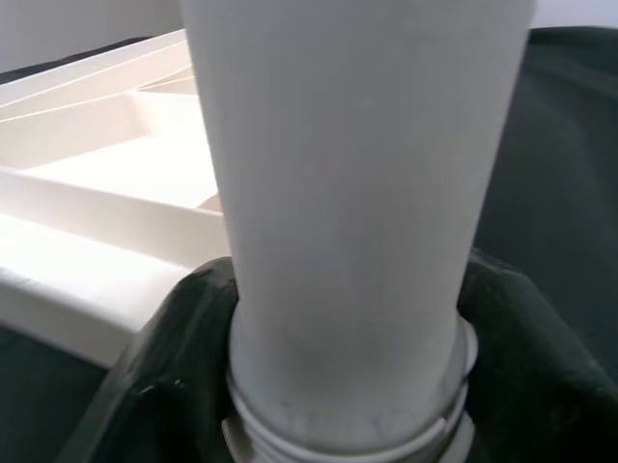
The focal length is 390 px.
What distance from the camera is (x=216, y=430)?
0.062 meters

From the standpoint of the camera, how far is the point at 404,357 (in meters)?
0.058

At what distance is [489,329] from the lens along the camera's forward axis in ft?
0.207

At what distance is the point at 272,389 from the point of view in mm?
62

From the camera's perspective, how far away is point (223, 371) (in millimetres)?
65

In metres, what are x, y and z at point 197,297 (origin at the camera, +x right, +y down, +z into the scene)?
(-0.019, 0.012, 0.067)

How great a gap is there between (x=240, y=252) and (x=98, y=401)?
3.0 centimetres

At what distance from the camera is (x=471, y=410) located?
0.065m

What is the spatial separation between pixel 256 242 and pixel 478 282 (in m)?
0.040

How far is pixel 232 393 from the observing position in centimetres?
6.6

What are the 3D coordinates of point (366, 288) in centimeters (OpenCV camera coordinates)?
(0.8, 0.9, 5.3)

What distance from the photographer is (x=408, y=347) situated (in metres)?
0.057

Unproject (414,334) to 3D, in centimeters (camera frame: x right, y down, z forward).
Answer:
(1.5, 1.6, 5.7)

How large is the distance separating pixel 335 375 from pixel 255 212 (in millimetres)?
27

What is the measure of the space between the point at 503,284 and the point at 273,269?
40mm

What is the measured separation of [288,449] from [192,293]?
2.9 centimetres

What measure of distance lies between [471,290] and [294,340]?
3.3 centimetres

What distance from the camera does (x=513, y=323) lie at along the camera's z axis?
2.36 inches
